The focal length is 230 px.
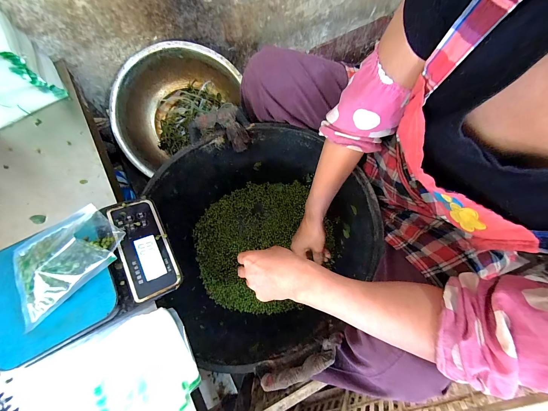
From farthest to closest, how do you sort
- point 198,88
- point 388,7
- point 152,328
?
point 388,7
point 198,88
point 152,328

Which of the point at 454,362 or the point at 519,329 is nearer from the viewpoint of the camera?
the point at 519,329

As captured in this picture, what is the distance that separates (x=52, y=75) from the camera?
442 millimetres

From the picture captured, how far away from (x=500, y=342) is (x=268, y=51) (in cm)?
52.2

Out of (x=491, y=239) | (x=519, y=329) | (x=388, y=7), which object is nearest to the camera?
(x=519, y=329)

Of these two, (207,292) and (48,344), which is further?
(207,292)

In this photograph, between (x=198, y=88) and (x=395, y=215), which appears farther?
(x=198, y=88)

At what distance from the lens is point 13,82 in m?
0.383

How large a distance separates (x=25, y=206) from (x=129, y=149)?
0.772 ft

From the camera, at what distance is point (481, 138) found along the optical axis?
0.669 ft

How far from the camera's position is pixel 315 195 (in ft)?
1.421

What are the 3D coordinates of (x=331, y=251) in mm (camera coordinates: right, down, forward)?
(137, 109, 546)

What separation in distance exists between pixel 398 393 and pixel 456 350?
10.7 cm

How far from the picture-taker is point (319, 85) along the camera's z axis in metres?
0.445

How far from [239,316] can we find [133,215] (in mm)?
321

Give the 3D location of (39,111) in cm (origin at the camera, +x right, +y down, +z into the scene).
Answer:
(-43.8, -17.6, 43.1)

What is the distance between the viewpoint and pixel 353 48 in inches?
37.18

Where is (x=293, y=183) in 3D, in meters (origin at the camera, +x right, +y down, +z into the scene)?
(0.052, -0.059, 0.617)

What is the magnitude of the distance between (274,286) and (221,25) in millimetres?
654

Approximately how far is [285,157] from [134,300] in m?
0.425

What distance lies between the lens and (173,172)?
19.75 inches

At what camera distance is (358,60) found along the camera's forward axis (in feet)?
3.267

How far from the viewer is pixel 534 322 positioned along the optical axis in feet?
0.636
